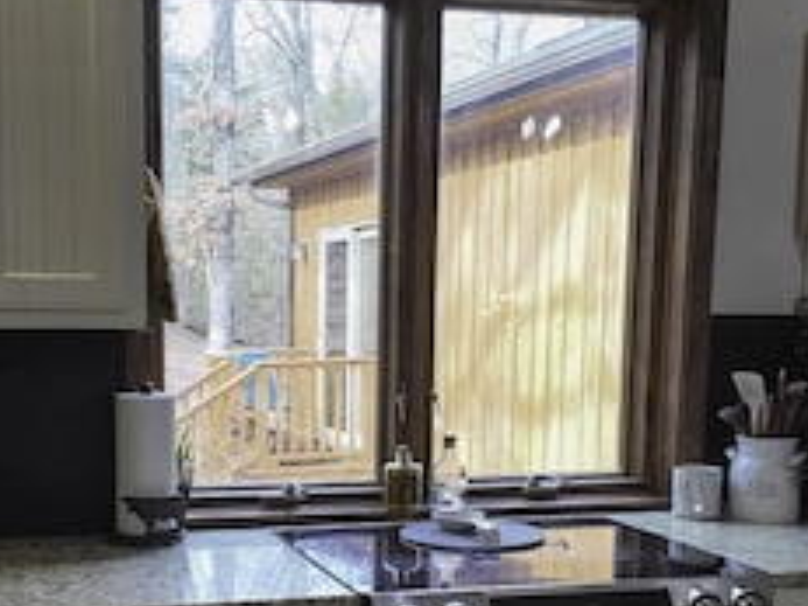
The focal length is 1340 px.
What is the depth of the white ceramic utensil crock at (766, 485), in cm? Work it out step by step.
Opposite edges: (766, 437), (766, 524)
True size ≈ 20.1 cm
Size in the image = 524 - 437 = 87 px
Depth = focal length × true size / size in the image = 1340 × 20.1 / 87 = 309.6 cm
